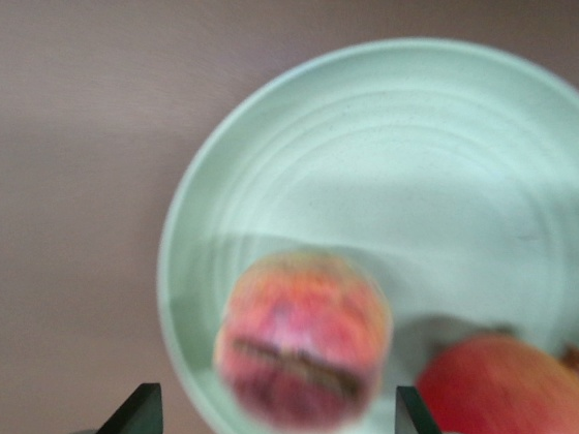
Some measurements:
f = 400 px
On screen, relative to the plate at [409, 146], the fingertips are lower.
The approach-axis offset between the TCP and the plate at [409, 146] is 1.5in.
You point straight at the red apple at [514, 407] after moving 3.6in right and 0.1in down.
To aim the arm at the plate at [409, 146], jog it 2.3in right and 4.1in up.
